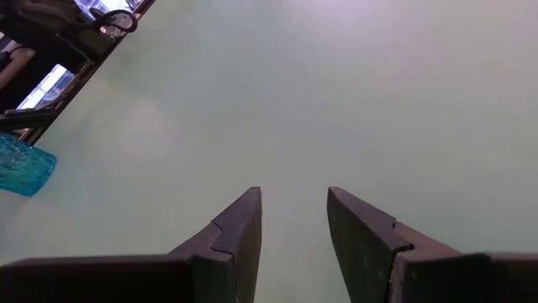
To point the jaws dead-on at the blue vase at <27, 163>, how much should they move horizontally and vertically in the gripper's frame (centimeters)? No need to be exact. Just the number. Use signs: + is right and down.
[-32, 8]
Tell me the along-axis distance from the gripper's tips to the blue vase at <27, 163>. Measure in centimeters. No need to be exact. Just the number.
22
